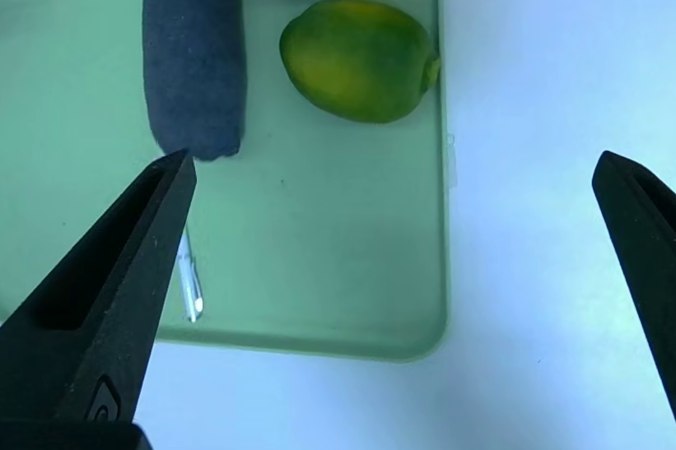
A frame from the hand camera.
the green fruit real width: 8.2 cm.
